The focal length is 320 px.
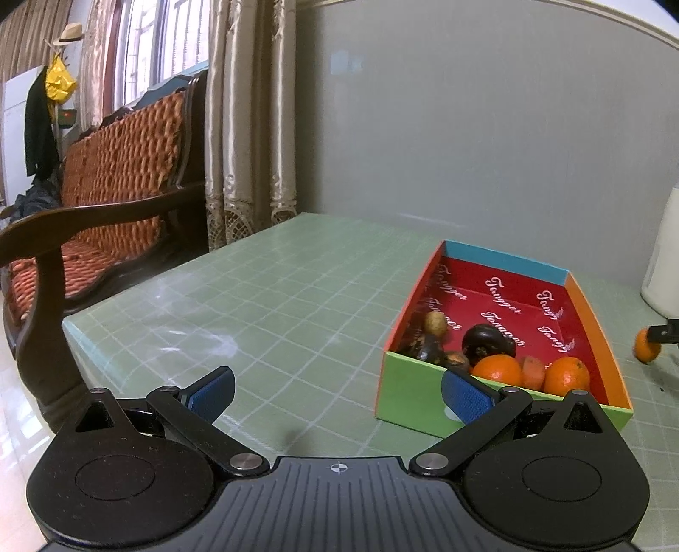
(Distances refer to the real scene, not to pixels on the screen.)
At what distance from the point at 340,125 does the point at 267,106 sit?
0.172 meters

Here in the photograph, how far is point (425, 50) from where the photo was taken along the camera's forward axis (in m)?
0.468

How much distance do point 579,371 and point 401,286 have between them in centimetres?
23.0

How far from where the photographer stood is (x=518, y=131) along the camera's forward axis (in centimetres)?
45.2

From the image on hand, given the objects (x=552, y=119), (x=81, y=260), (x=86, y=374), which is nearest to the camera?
(x=86, y=374)

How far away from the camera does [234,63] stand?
1.662ft

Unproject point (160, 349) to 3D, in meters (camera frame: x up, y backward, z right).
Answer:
(-0.049, -0.244, -0.158)

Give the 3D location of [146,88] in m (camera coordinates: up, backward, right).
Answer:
(0.958, -1.040, -0.904)

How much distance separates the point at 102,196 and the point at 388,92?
3.550 ft

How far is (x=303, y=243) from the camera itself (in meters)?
0.496

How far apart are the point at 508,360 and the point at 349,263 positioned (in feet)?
0.897

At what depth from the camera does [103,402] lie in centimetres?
7.1

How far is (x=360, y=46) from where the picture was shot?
52.2cm

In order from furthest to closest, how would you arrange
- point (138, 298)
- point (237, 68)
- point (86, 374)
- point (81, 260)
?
1. point (81, 260)
2. point (237, 68)
3. point (138, 298)
4. point (86, 374)

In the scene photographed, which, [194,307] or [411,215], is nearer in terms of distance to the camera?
[194,307]

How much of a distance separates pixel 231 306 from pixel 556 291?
0.375 metres

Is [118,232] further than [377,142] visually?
Yes

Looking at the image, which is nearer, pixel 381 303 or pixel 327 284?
pixel 381 303

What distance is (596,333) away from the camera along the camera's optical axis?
20.0 centimetres

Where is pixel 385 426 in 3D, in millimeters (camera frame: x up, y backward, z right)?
(-86, -192, 30)

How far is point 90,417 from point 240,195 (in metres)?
0.641

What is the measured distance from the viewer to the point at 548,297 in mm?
324

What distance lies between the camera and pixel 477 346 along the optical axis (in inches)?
8.75
